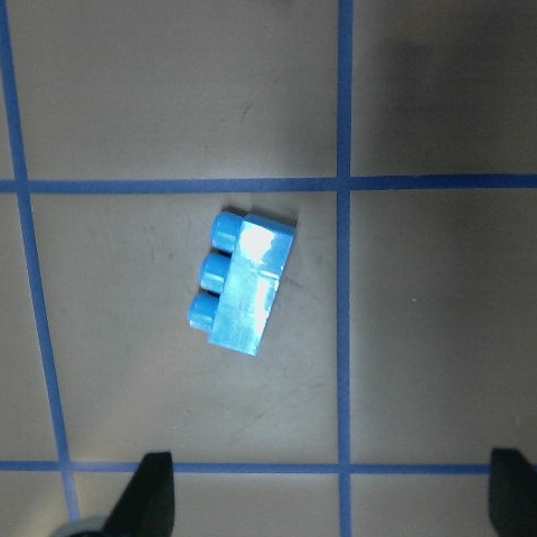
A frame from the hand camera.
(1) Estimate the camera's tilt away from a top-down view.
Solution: 15°.
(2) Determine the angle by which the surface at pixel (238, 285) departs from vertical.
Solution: 89°.
